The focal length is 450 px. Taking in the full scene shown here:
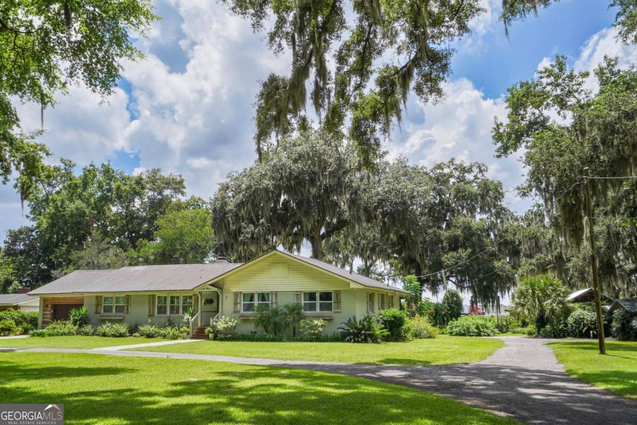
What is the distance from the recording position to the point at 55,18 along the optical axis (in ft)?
33.3

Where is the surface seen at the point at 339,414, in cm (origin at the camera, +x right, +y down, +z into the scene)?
(29, 271, 603)

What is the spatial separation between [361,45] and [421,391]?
26.5 feet

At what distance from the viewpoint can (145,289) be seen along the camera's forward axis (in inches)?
984

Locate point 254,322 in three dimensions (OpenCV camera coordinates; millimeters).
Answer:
(-3294, 5598, 22891)

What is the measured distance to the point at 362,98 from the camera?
1216 centimetres

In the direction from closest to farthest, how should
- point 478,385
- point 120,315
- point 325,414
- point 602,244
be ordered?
point 325,414 < point 478,385 < point 602,244 < point 120,315

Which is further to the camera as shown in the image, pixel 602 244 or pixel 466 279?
pixel 466 279

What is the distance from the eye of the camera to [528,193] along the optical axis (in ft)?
61.5

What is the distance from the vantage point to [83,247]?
48.4 metres

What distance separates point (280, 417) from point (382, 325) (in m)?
16.8

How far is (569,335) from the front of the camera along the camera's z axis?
23484 millimetres

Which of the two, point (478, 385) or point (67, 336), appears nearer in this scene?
point (478, 385)

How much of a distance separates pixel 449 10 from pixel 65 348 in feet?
57.5

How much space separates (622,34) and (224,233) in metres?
24.3

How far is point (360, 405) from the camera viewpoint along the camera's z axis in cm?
652

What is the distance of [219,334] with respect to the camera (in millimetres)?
22078

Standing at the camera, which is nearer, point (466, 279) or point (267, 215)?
point (267, 215)

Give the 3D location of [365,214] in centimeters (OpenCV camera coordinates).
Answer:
(314, 12, 2997)

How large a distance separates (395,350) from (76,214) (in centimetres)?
4147

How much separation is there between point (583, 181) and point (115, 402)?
636 inches

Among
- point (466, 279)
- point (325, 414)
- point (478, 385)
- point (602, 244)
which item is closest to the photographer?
point (325, 414)

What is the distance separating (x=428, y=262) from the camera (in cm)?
3525
